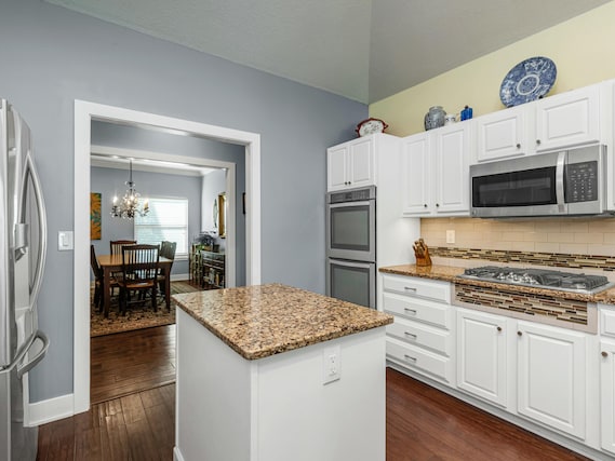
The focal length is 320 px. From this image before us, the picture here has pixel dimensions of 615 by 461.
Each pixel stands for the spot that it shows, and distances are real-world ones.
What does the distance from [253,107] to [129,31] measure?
1.05m

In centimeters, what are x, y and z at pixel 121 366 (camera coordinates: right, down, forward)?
(-164, 120, 287)

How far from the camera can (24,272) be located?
54.3 inches

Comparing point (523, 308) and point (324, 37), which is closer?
point (523, 308)

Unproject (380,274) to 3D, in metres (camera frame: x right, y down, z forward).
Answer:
(0.65, 0.39, 2.85)

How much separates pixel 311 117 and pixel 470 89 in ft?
4.82

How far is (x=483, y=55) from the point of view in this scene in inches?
106

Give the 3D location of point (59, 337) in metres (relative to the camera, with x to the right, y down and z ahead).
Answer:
(-1.63, 0.70, 2.13)

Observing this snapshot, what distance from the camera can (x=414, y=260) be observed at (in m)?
3.17

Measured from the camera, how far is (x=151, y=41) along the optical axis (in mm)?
2453

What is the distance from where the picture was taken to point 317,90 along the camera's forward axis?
3367 millimetres

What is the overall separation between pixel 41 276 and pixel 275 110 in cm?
229

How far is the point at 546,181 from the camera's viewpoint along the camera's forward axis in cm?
205

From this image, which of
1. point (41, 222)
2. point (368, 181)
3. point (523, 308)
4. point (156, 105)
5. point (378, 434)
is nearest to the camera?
point (378, 434)

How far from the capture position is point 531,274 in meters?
2.04

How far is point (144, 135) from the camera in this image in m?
4.07

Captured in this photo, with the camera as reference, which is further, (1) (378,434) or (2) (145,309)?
(2) (145,309)

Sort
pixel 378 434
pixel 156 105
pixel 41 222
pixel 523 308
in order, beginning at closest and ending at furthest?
pixel 378 434 → pixel 41 222 → pixel 523 308 → pixel 156 105

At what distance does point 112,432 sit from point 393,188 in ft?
9.04

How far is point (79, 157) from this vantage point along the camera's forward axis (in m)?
2.17

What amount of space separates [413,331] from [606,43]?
2.34 metres

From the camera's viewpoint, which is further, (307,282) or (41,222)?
(307,282)

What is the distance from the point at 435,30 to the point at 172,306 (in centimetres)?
490
